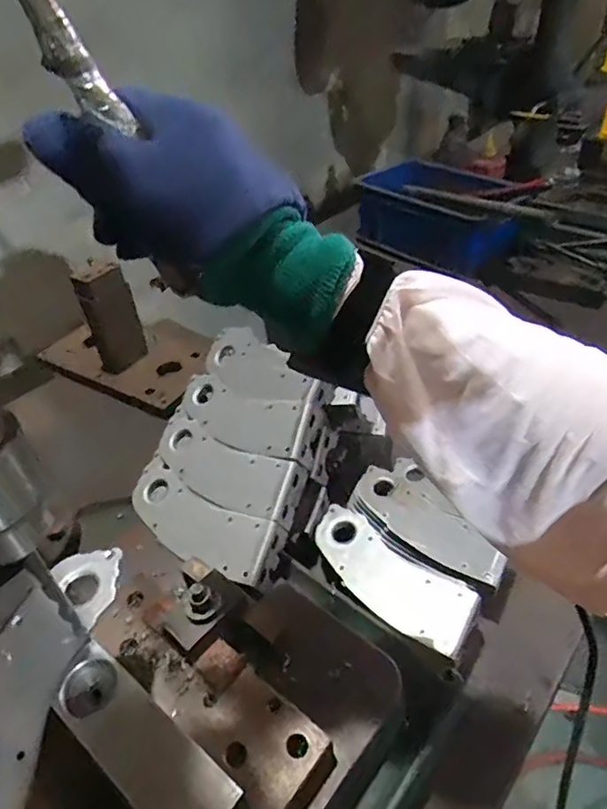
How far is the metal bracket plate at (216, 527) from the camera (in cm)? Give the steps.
Edge pixels: (135, 489), (276, 568)
Real size ≈ 16.3 cm
Size in pixels = √((276 - 135)² + (568 - 489)²) = 162 px
Focal length ≈ 550 px
Distance from the camera = focal length × real size / size in pixels = 550 × 16.3 / 162 = 55.3 cm
